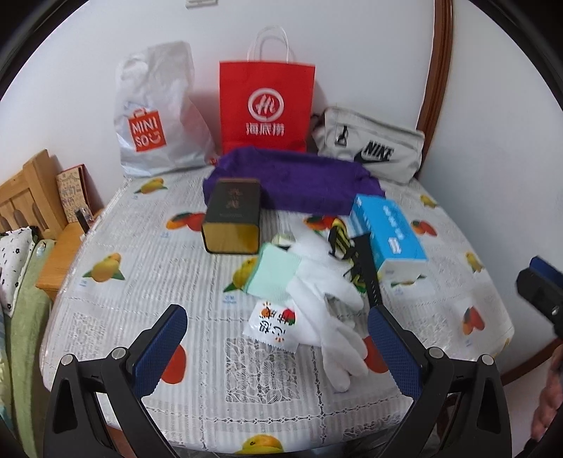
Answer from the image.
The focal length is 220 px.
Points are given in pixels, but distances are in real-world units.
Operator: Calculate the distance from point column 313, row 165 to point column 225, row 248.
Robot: That's roughly 0.356 meters.
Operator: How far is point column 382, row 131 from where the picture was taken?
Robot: About 0.495 meters from the camera.
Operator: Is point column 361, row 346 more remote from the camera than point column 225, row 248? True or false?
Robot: False
